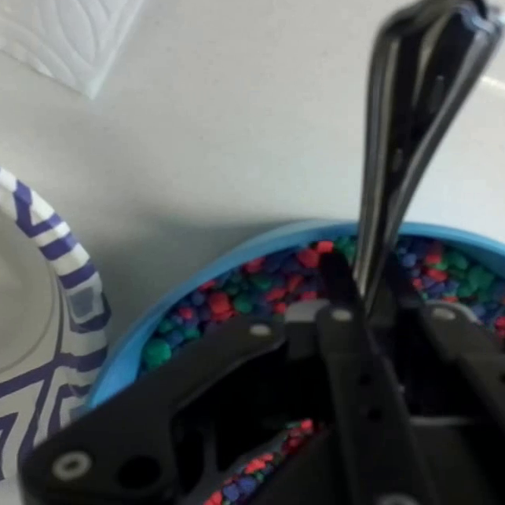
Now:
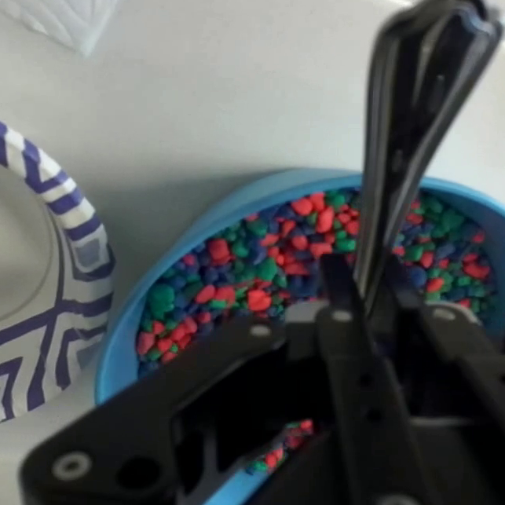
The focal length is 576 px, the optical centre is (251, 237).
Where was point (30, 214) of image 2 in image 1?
[26, 261]
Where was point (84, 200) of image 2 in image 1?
[78, 246]
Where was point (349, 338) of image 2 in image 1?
on the gripper
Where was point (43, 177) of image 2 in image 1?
[34, 219]
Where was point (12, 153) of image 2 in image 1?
[3, 194]
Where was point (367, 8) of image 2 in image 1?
hidden
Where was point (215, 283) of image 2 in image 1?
hidden
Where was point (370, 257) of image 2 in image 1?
on the gripper
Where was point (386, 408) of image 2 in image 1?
on the gripper
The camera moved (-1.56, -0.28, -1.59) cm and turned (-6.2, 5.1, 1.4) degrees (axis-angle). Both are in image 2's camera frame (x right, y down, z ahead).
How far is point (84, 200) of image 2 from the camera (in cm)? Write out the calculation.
In image 1: (78, 246)
Lens distortion: small
With the camera's turn undone = (78, 246) rotated by (6.2, -5.1, -1.4) degrees = (19, 188)
Disparity in x = 19 - 84 = -65 px
Pixels from centre = 19 - 251 = -232 px
Depth = (focal length × move right - pixels from centre × move ahead) / disparity = (576 × (-1.56) - (-232) × (-1.59)) / (-65) = (-898.56 - 368.88) / (-65) = -1267.44 / (-65) = 19.5 cm
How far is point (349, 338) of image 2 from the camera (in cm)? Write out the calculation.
In image 1: it moves with the camera, so can't triangulate
Depth ≈ 11.7 cm
